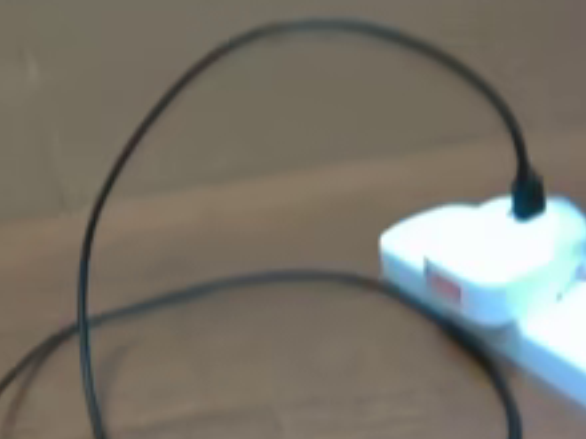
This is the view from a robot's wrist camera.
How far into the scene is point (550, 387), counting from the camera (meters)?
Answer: ~0.411 metres
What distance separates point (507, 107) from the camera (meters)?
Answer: ~0.640 metres
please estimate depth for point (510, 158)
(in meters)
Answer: ~0.612 metres
